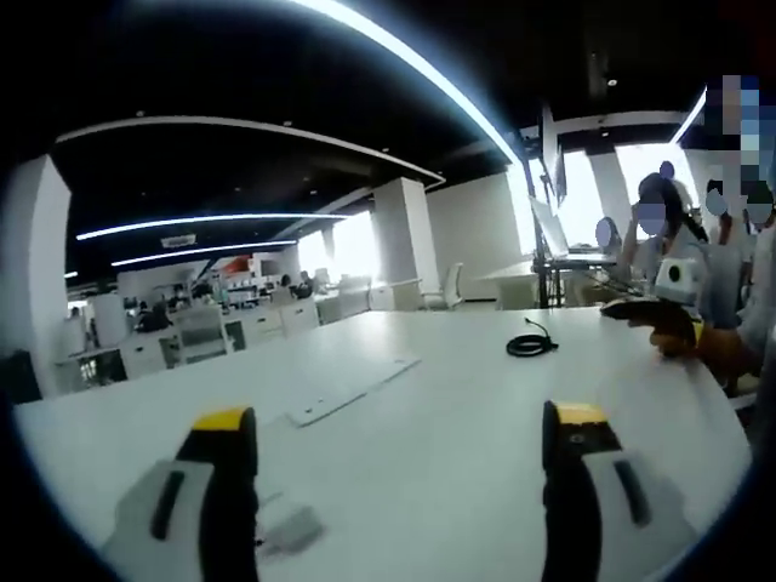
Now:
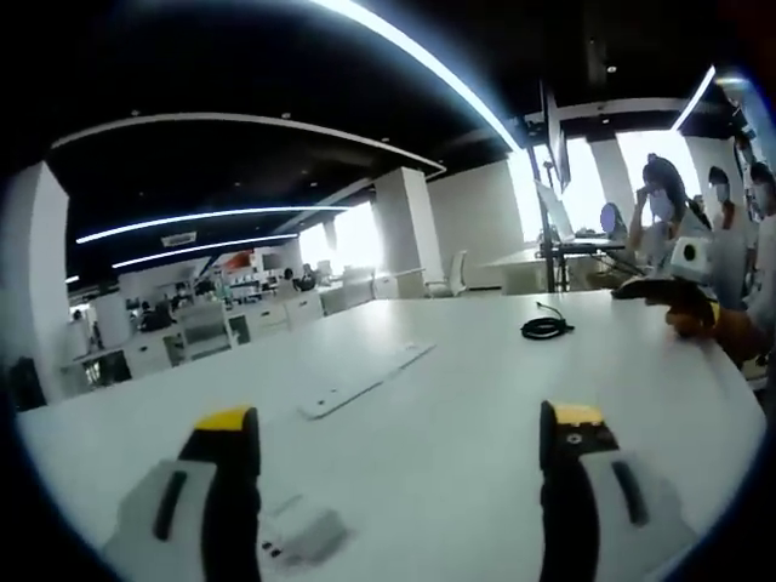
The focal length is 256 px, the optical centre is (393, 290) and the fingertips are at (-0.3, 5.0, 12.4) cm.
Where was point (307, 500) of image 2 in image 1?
[288, 497]
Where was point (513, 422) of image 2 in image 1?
[500, 435]
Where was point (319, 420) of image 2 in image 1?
[306, 427]
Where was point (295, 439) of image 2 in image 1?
[287, 443]
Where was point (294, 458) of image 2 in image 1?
[282, 461]
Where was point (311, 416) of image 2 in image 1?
[298, 423]
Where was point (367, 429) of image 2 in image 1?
[351, 437]
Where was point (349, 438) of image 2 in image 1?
[334, 444]
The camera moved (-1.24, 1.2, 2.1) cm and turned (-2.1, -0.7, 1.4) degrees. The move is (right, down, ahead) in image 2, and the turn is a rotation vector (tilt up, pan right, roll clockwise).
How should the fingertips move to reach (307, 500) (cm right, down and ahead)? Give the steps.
Same point in image 1: (288, 497)
Lens distortion: too large to triangulate
Depth: about 15.9 cm
Right of the camera: about -7.6 cm
Down from the camera: about 18.4 cm
From the fingertips = (right, down, depth) - fingertips = (-7.6, 18.4, 15.9) - (-0.3, 5.0, 12.4) = (-7.3, 13.4, 3.5) cm
Between the fingers? no
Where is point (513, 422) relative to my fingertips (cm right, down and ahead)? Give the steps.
Same point in image 1: (500, 435)
Lens distortion: too large to triangulate
Depth: about 22.5 cm
Right of the camera: about 12.7 cm
Down from the camera: about 14.0 cm
From the fingertips = (right, down, depth) - fingertips = (12.7, 14.0, 22.5) - (-0.3, 5.0, 12.4) = (13.0, 9.0, 10.1) cm
Between the fingers? no
